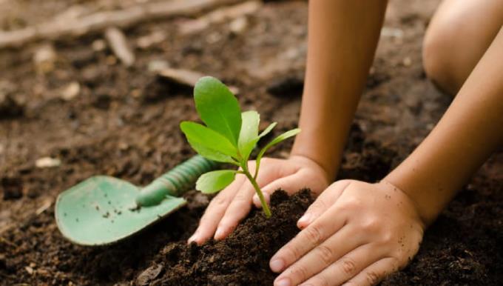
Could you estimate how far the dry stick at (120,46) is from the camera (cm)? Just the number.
134.8
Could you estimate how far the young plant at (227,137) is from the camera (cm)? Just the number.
74.2
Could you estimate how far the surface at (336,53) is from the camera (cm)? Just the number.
88.1
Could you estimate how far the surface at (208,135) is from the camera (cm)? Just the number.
73.1
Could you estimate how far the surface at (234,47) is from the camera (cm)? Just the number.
132.9
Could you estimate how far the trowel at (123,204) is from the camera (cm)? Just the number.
91.3
